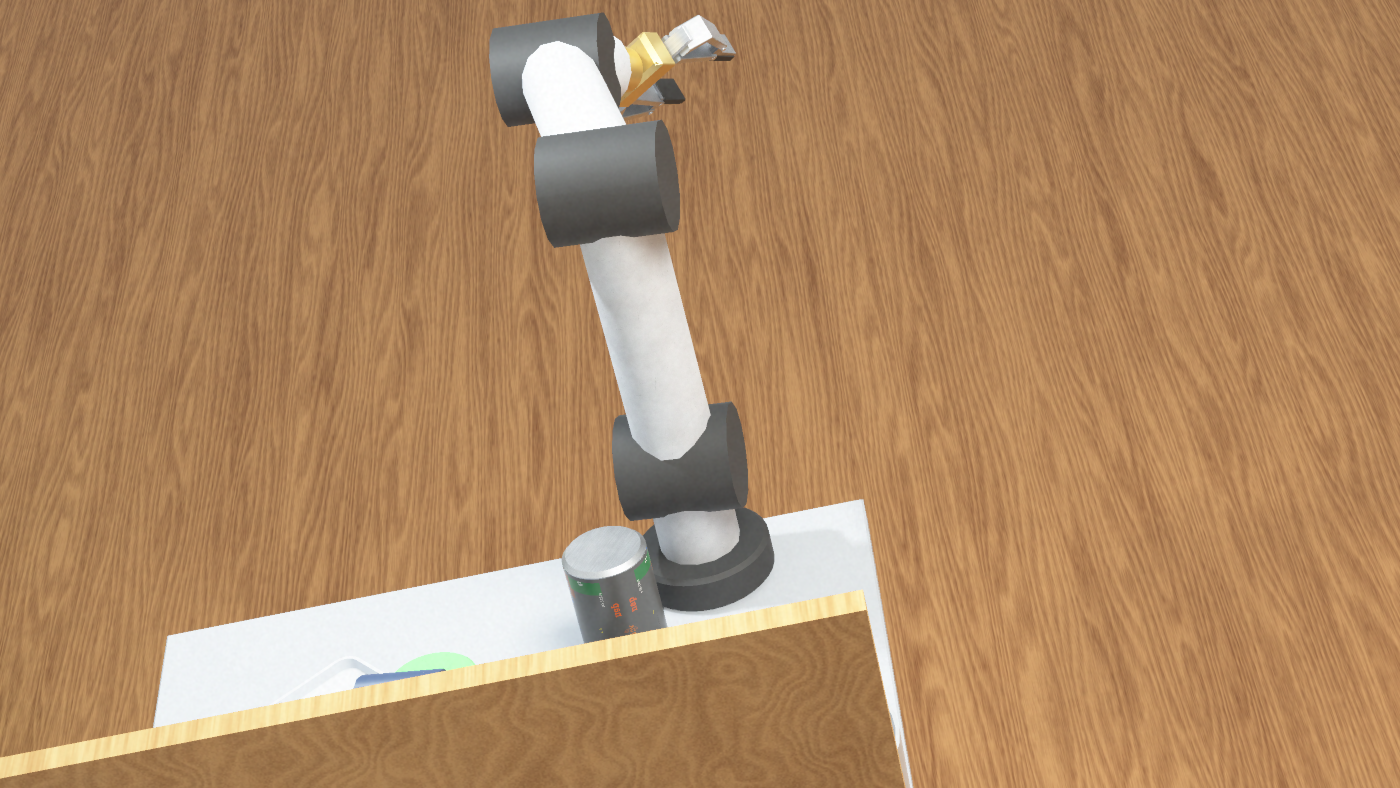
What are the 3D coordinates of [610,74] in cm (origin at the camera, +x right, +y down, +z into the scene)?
(-8.2, -29.4, 290.9)

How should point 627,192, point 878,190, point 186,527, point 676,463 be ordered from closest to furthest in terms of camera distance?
point 627,192 → point 676,463 → point 186,527 → point 878,190

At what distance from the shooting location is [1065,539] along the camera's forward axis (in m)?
4.174

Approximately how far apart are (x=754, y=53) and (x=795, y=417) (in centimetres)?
119.8

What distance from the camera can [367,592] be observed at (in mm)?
4400

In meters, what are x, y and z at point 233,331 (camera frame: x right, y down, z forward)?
(-0.752, -0.101, 5.106)

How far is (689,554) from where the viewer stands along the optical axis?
278.0 cm

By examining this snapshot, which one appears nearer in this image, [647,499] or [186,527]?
[647,499]

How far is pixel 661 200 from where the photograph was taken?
2.555 meters

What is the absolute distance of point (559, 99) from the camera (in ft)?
8.953

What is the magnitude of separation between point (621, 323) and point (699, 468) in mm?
158

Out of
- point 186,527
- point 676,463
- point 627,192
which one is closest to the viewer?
point 627,192

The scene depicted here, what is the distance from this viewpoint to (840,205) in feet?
16.571

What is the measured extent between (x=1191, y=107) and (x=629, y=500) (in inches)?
100.74

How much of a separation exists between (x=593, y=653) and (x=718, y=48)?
1339 mm

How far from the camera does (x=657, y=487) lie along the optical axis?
8.958 ft

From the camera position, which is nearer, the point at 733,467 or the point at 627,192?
the point at 627,192

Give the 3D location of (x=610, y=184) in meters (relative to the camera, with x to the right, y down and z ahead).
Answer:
(-0.072, -0.169, 2.556)

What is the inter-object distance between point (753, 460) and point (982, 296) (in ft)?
1.604

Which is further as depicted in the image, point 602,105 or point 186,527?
point 186,527

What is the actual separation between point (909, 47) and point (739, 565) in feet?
9.249

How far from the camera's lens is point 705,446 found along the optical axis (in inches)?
107.04

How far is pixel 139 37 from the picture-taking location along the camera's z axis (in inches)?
243.11
